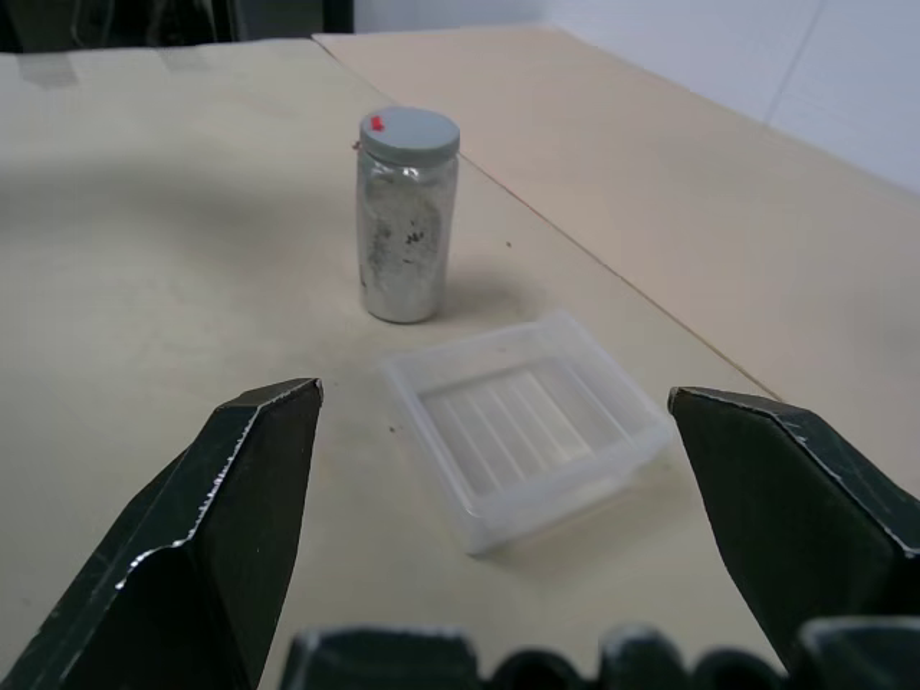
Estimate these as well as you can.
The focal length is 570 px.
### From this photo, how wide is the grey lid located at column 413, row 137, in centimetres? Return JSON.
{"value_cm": 4.9}

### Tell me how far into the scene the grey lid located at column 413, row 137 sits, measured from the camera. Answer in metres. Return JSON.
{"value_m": 0.284}

